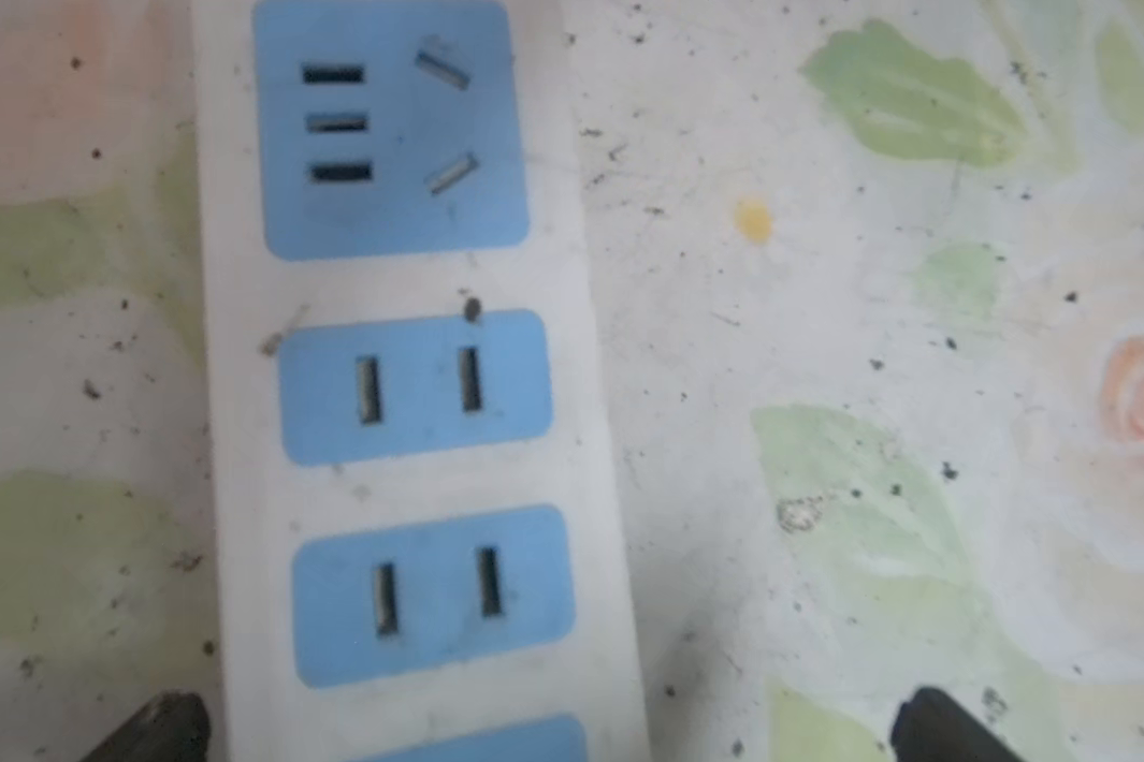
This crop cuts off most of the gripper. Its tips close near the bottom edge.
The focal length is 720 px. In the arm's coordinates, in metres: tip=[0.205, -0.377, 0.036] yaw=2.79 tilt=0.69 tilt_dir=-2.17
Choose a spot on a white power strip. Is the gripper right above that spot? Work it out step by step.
White power strip: at (418, 396)
Spot straight below the gripper: (546, 743)
Gap right in the picture: about -0.017 m
Gap up in the picture: about 0.042 m
Picture right, in the arm's axes = (cos(yaw), sin(yaw)) = (cos(2.79), sin(2.79)) = (-0.939, 0.344)
Picture up, in the arm's axes = (-sin(yaw), cos(yaw)) = (-0.344, -0.939)
Move = gap right * picture right + gap up * picture up = -0.017 * (-0.939, 0.344) + 0.042 * (-0.344, -0.939) = (0.002, -0.045) m
Target = tip + move = (0.205, -0.377) + (0.002, -0.045) = (0.207, -0.422) m
Distance to move = sqrt(0.002^2 + (-0.045)^2) = 0.045 m
Lined up (within 0.02 m)? 0.045 >= 0.02, so no
